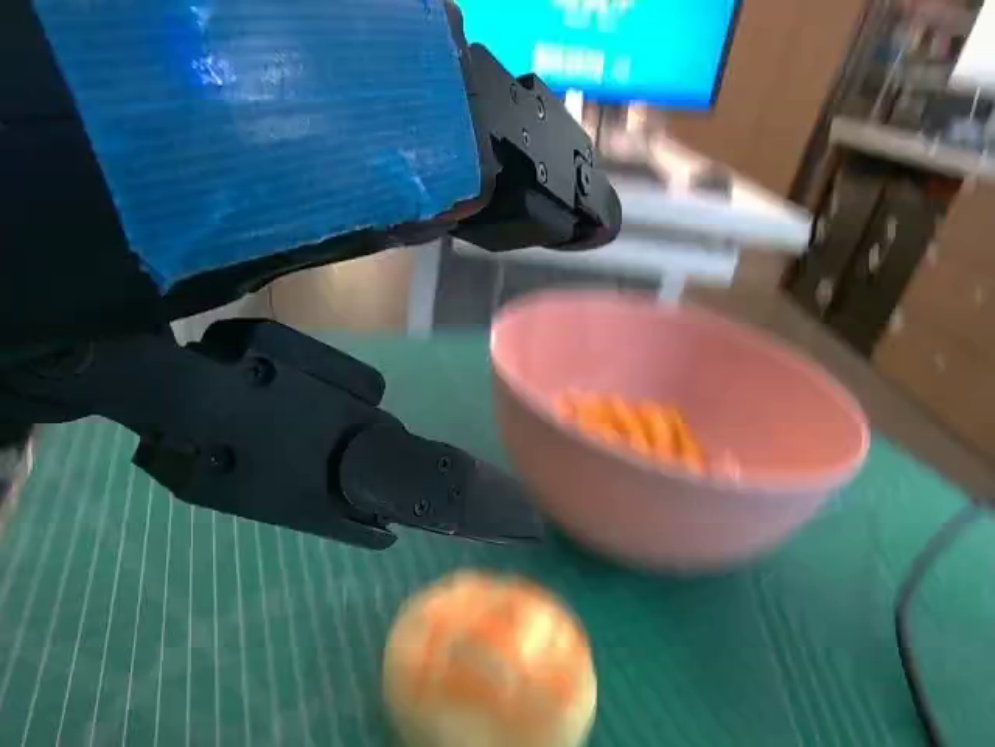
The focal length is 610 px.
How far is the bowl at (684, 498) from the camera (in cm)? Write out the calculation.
Actual size ≈ 15.9 cm
Opposite edges: (495, 403), (855, 473)
Size in the image = √((855 − 495)² + (473 − 403)²) = 367 px
Distance from the camera = focal length × actual size / size in the image = 610 × 15.9 / 367 = 26.4 cm
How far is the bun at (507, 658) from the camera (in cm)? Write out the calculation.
Actual size ≈ 7.3 cm
Opposite edges: (383, 658), (591, 658)
Size in the image = 591 − 383 = 208 px
Distance from the camera = focal length × actual size / size in the image = 610 × 7.3 / 208 = 21.4 cm
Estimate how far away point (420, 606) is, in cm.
21.7
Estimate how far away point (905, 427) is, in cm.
216.9
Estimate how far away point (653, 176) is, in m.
1.121
